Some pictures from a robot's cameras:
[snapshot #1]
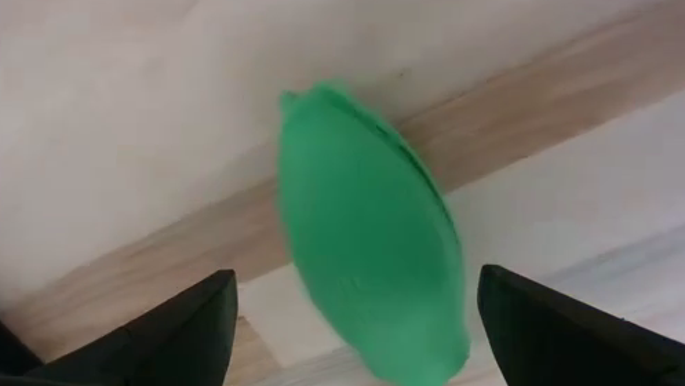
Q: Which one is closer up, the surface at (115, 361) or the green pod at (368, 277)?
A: The surface at (115, 361)
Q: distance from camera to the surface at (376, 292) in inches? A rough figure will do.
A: Roughly 5 inches
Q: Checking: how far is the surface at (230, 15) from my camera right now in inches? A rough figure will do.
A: Roughly 5 inches
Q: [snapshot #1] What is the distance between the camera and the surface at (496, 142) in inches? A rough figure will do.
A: Roughly 6 inches
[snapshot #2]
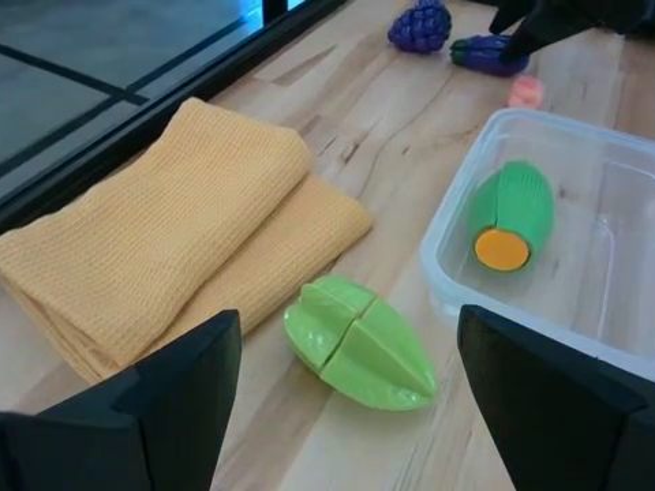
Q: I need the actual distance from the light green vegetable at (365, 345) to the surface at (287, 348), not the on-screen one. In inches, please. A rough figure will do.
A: Roughly 2 inches
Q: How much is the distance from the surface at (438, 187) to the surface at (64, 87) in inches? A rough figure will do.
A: Roughly 87 inches
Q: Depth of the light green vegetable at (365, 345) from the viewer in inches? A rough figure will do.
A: Roughly 8 inches
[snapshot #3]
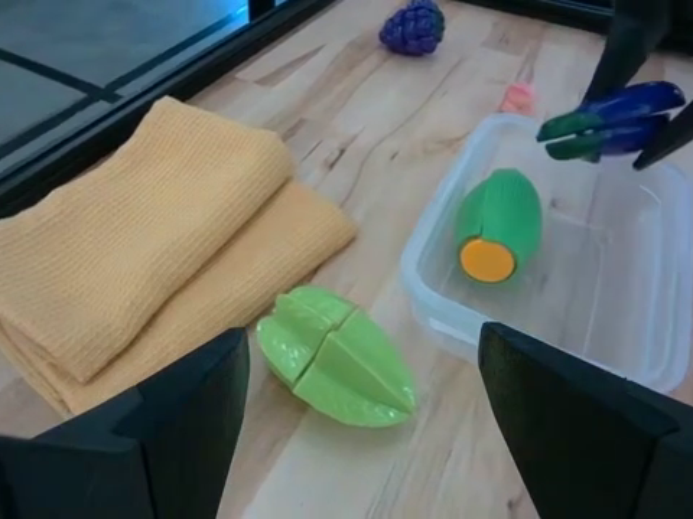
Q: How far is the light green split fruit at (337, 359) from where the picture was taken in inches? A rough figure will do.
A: Roughly 8 inches
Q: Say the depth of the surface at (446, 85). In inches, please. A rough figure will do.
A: Roughly 17 inches
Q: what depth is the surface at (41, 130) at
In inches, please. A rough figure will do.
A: Roughly 67 inches
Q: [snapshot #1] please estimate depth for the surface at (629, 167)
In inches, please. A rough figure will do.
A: Roughly 6 inches
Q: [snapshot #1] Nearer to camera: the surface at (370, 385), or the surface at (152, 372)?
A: The surface at (152, 372)
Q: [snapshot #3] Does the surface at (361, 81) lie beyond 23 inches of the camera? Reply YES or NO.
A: NO
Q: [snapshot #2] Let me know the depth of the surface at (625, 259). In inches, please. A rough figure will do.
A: Roughly 11 inches
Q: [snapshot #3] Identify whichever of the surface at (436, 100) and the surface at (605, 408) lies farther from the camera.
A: The surface at (436, 100)
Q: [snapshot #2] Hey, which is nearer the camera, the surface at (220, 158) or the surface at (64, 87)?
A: The surface at (220, 158)
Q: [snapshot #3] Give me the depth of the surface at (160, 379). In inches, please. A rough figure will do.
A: Roughly 3 inches
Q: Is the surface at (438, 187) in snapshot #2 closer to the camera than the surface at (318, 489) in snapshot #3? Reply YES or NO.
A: NO
